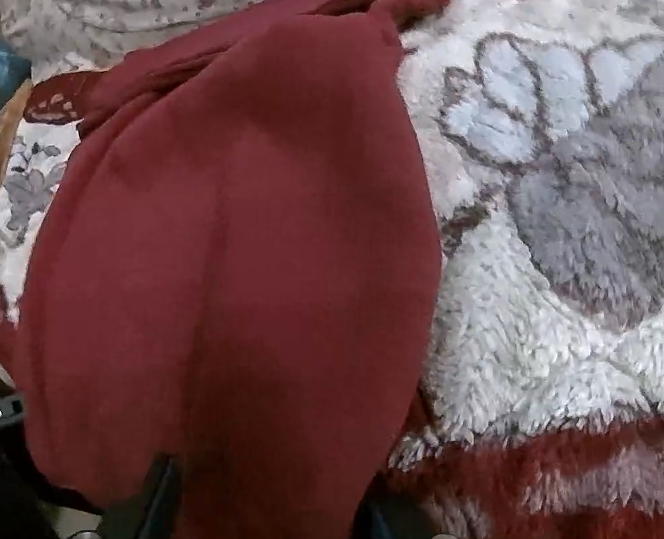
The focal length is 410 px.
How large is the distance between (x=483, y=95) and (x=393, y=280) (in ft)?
0.307

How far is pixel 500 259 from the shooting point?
0.112 metres

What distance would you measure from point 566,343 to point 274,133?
0.116m

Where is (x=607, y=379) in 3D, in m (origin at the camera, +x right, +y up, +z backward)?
(0.072, -0.023, -0.085)

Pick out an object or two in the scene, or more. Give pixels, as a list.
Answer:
- red cloth (242, 269)
- large grey flower (623, 182)

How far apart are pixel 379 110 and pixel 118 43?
2.222 feet

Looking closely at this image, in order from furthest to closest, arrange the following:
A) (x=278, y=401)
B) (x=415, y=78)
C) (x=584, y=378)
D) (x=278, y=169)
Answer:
(x=415, y=78) > (x=278, y=169) > (x=278, y=401) > (x=584, y=378)

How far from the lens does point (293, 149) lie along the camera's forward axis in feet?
0.451

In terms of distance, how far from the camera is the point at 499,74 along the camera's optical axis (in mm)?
147

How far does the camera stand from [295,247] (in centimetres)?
12.3

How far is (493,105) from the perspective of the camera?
0.140m

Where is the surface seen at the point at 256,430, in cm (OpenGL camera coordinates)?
(-2.2, -4.7, -11.2)

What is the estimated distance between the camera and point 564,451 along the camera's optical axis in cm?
8.3

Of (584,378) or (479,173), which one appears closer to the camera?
(584,378)

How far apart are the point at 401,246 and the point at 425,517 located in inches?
2.69

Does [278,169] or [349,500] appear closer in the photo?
[349,500]

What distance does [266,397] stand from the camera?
113 mm

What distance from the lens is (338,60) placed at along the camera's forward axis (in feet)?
0.425
